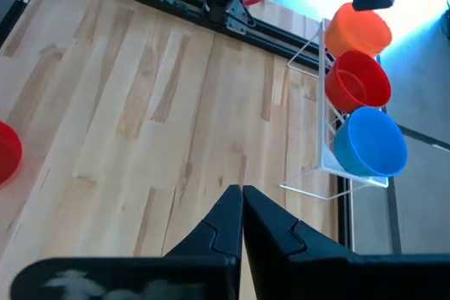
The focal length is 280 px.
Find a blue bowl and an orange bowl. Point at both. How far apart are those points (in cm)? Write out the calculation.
Blue bowl: pixel (369, 141), depth ≈ 49.5 cm
Orange bowl: pixel (359, 30), depth ≈ 53.2 cm
Gap across the image ≈ 21.6 cm
Depth gap = 53.2 − 49.5 = 3.7 cm
Total distance = √(gap across the image² + depth gap²) = √(21.6² + 3.7²) = 21.9 cm
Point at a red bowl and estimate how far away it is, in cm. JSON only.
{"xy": [359, 79], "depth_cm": 54.2}
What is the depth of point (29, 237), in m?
0.413
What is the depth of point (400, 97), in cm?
228.4
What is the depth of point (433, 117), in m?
2.337
